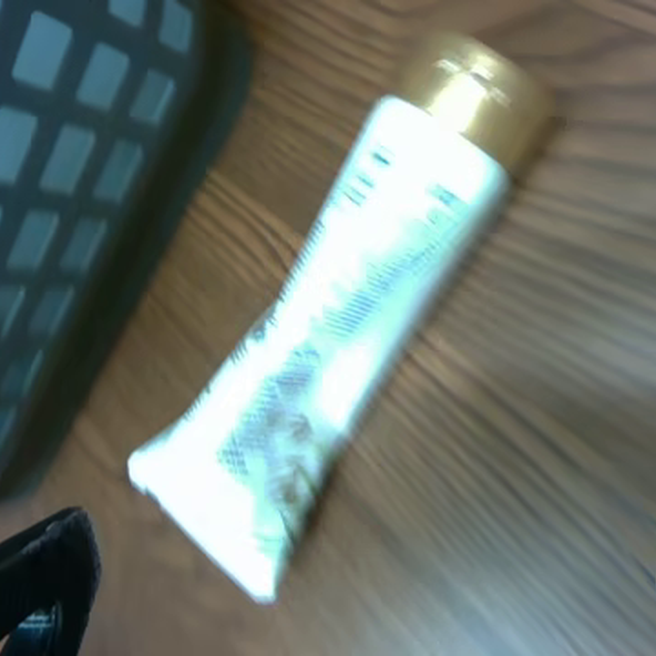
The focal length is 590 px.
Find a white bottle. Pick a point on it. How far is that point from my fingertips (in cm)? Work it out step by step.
Where the fingertips would meet: at (374, 542), depth ~ 9.5 cm
White bottle: at (232, 467), depth ~ 21.4 cm
Ahead = object depth - fingertip depth = 21.4 - 9.5 = 11.9 cm
Right of the fingertips ~ -5.2 cm
Down from the fingertips ~ 1.7 cm
Distance = sqrt(ahead**2 + right**2 + down**2) = sqrt(11.9**2 + (-5.2)**2 + 1.7**2) = 13.1 cm
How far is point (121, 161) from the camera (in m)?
0.242
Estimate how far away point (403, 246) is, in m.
0.187
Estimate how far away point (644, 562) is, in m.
0.185
